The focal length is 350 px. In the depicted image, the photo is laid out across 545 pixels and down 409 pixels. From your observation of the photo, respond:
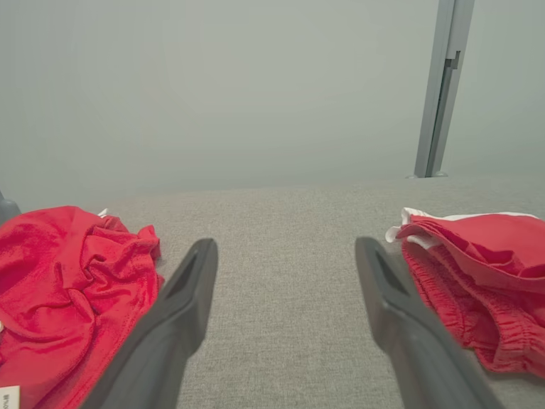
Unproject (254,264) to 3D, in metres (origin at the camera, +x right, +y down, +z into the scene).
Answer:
(-0.017, 0.059, 0.338)

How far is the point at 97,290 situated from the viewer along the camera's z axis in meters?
0.299

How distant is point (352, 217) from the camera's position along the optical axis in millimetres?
402

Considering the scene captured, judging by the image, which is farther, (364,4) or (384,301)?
(364,4)

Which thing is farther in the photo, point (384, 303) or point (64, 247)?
point (64, 247)

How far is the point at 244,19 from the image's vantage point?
66.8 centimetres

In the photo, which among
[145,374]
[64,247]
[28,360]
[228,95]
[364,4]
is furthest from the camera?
[228,95]

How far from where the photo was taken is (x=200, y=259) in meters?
0.093

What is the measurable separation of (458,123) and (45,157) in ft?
3.008

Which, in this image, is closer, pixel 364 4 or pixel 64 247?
pixel 64 247

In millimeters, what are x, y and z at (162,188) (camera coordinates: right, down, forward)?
(-253, -37, 826)

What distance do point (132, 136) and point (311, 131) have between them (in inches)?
15.12

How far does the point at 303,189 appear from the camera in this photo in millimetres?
502

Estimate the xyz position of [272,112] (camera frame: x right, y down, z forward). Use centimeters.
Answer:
(0.1, -19.3, 74.7)

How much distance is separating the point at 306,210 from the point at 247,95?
389mm

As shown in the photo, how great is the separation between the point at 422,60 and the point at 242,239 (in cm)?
56.0

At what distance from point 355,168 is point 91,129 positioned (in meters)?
0.581

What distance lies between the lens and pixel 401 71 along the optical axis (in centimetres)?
70.4

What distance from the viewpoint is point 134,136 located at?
2.541ft

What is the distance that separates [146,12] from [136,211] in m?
0.408

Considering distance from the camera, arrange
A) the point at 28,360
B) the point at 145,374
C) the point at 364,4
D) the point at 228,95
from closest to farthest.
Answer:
1. the point at 145,374
2. the point at 28,360
3. the point at 364,4
4. the point at 228,95

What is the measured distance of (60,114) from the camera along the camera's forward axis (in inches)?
29.68

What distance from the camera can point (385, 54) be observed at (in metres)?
0.689
